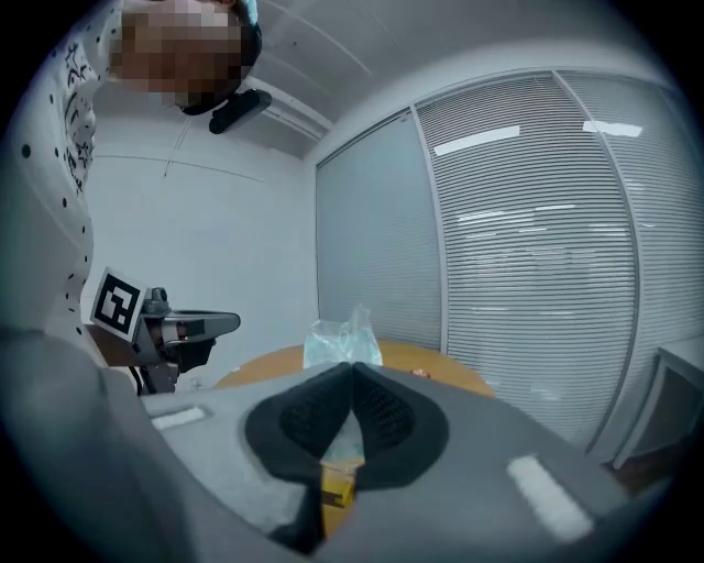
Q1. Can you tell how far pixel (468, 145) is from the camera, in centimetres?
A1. Roughly 67.9 centimetres from the viewpoint.

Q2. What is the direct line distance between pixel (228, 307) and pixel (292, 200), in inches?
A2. Estimated: 49.0 inches.

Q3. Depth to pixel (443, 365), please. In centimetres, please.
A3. About 62.3 centimetres from the camera.

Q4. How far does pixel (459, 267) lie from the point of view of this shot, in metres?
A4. Estimated at 0.781 metres.

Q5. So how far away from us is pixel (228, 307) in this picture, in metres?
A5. Estimated at 1.156 metres.

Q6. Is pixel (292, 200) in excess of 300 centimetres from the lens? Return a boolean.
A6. false

